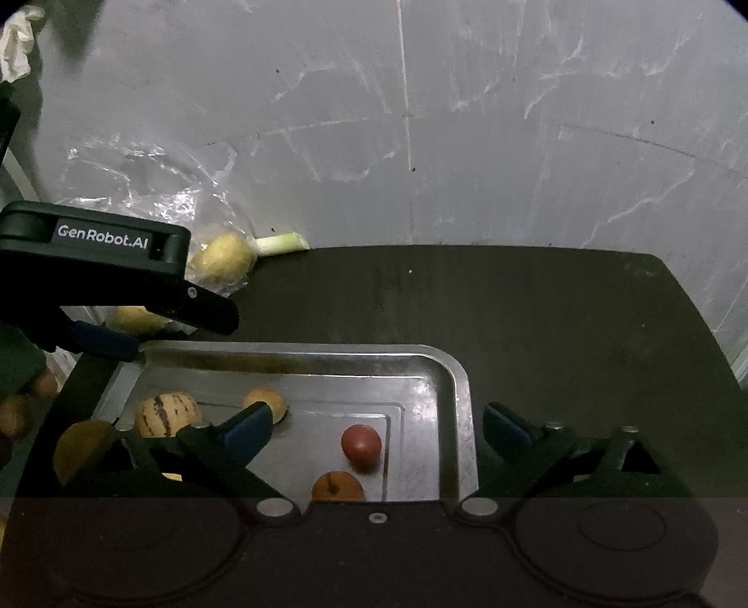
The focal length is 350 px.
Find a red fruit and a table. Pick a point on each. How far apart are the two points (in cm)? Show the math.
Red fruit: pixel (361, 444), depth ≈ 19.8 cm
Table: pixel (561, 336), depth ≈ 26.1 cm
Gap across the image ≈ 17.5 cm
Depth gap = 26.1 - 19.8 = 6.3 cm
Straight-line distance = √(gap across the image² + depth gap²) = √(17.5² + 6.3²) = 18.6 cm
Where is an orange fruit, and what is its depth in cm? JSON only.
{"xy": [337, 486], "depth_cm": 17.1}
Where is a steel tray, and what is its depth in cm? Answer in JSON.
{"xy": [460, 402], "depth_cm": 21.3}
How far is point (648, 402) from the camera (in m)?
0.205
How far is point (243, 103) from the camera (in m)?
0.264
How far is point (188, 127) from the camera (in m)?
0.277
